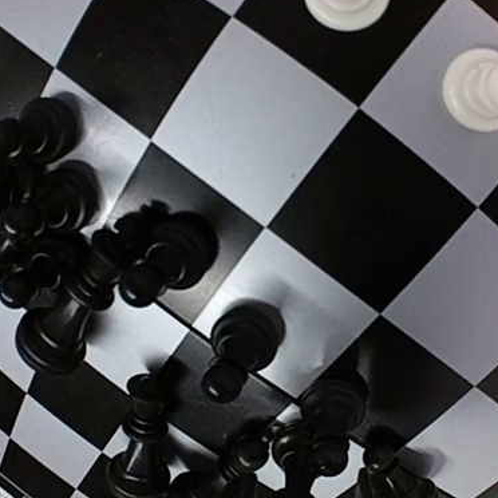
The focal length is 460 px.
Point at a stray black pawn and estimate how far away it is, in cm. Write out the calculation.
Pixel: (180, 255)
Endpoints: (145, 240), (190, 286)
Span in the image = sqrt((190 - 145)^2 + (286 - 240)^2) = 64 px
True span ≈ 1.4 cm
Distance = focal length * true span / span in the image = 460 * 1.4 / 64 = 10.1 cm
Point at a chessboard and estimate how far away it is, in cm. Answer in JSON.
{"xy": [367, 216], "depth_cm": 9.2}
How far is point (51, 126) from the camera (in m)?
0.09
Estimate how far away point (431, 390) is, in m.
0.10
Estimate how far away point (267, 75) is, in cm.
8.5
